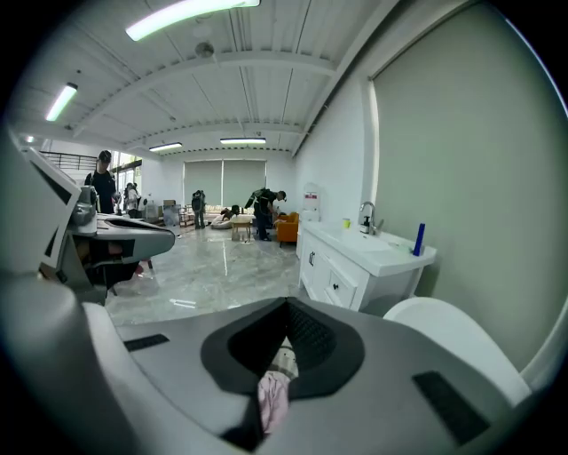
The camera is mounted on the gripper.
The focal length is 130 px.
Measured from the camera, is the spot at pixel (319, 187) farther than the spot at pixel (207, 226)? Answer: no
How far away from the viewer does the spot at pixel (227, 227) sit, in metres? Roughly is fine. Answer: The camera sees the spot at pixel (227, 227) at a depth of 4.7 meters.
How far does the spot at pixel (284, 150) sit from the spot at pixel (227, 227), in metres? Roughly is fine. Answer: The spot at pixel (284, 150) lies at a distance from the spot at pixel (227, 227) of about 3.7 meters.
What depth would a depth sensor at the camera report for the spot at pixel (284, 150), in metres? Roughly is fine. Answer: Along the camera's viewing axis, the spot at pixel (284, 150) is 4.7 meters out.
What is the depth value of the spot at pixel (229, 248), in metres? Roughly is fine. Answer: The z-distance from the camera to the spot at pixel (229, 248) is 2.8 meters.
Who is nearer to the camera, the spot at pixel (255, 179) or the spot at pixel (213, 249)? Answer: Between the spot at pixel (255, 179) and the spot at pixel (213, 249), the one that comes first in depth is the spot at pixel (213, 249).
